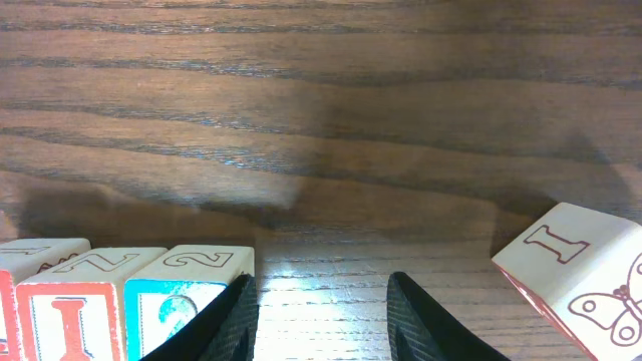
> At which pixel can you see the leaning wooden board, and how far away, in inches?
I don't see a leaning wooden board.
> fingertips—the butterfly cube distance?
2.7 inches.
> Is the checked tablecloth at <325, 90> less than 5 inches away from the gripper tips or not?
I can't tell, because I don't see any checked tablecloth.
